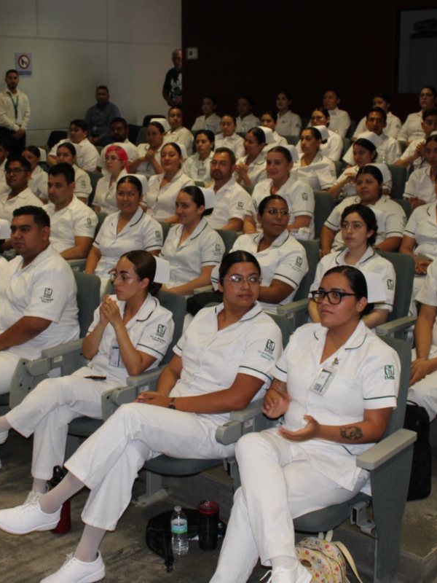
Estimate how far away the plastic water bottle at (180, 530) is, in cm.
330.9
